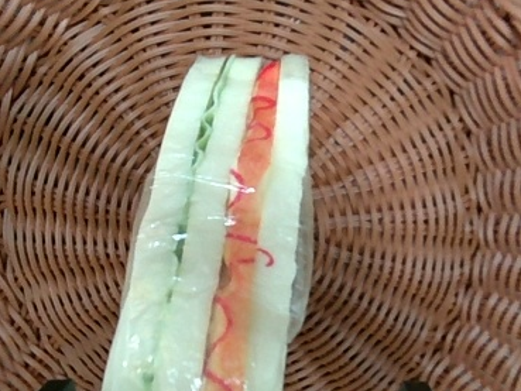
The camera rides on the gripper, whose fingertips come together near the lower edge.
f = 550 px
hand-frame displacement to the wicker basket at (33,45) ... 9.2 centimeters left, 11.1 centimeters up, 8.4 centimeters forward.
